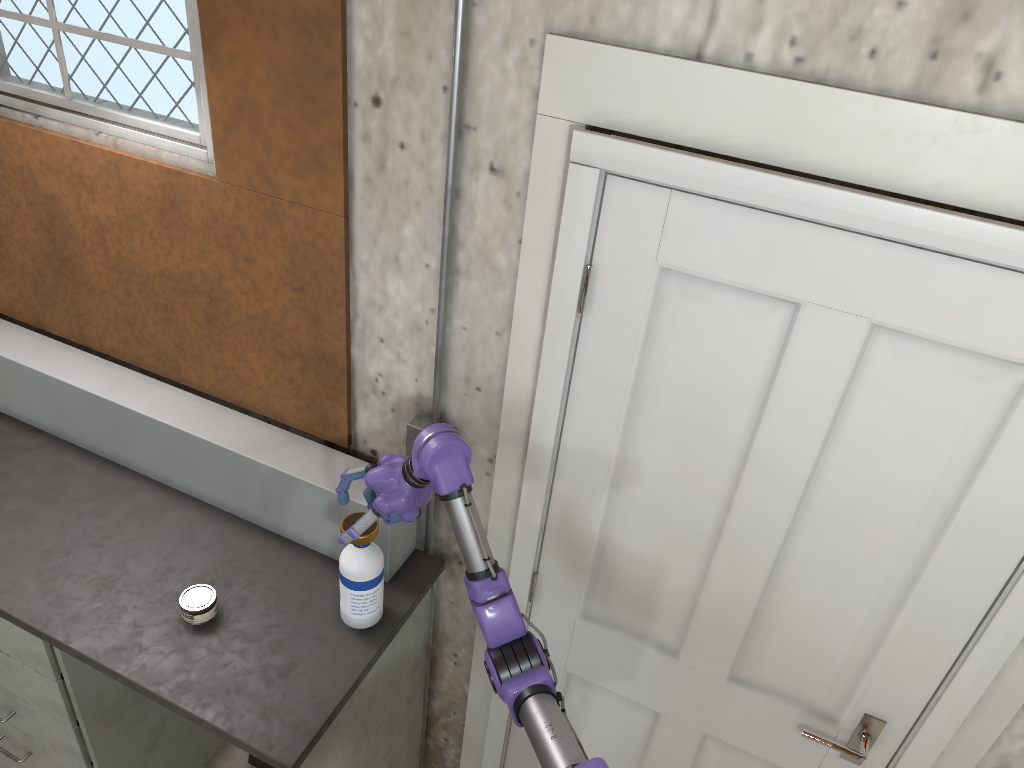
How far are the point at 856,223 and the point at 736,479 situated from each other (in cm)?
50.9

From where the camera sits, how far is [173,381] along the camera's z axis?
2000 millimetres

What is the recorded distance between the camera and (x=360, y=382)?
5.650 ft

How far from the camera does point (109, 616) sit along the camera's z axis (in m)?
1.61

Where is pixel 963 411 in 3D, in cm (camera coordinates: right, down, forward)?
(67.9, 4.1, 116.8)

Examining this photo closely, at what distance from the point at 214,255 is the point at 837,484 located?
4.387 feet

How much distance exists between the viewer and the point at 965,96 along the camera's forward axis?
1016 millimetres

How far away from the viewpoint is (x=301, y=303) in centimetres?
165.6

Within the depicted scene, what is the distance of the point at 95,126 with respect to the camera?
1703mm

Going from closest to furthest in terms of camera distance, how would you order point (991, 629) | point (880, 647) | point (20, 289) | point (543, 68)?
1. point (543, 68)
2. point (991, 629)
3. point (880, 647)
4. point (20, 289)

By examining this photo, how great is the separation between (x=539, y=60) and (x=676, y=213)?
325mm

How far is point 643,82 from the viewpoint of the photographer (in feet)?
3.79

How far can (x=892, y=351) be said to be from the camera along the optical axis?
1172 mm

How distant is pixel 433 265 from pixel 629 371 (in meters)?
0.43

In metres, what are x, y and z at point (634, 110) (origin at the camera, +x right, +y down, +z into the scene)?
(0.186, -0.416, 1.181)

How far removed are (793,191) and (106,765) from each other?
2027 millimetres

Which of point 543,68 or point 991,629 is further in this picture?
point 991,629

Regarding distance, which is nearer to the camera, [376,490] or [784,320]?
[784,320]

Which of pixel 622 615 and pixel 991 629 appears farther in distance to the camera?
pixel 622 615

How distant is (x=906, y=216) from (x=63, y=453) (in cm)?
198.8

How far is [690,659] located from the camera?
5.388 ft

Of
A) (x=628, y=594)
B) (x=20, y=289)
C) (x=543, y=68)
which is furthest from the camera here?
(x=20, y=289)

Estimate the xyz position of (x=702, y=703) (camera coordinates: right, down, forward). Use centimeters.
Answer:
(41.4, 69.5, 169.0)
